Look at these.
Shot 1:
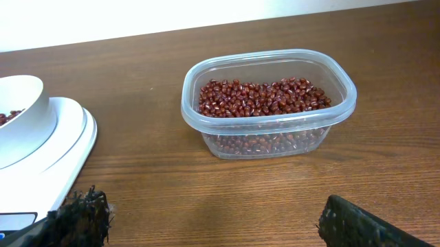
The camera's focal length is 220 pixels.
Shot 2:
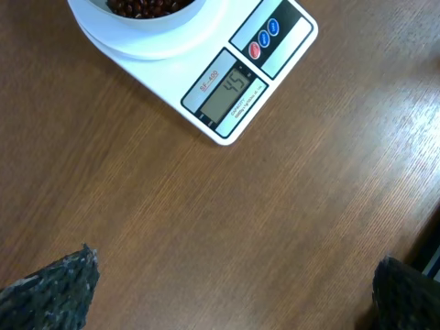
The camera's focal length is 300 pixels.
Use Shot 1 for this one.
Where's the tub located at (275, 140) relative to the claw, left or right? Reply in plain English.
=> Going by the photo, right.
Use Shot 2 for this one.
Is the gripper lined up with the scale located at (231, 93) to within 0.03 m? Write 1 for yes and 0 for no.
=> 1
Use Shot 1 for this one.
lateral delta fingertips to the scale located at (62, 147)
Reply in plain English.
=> Around 0.170 m left.
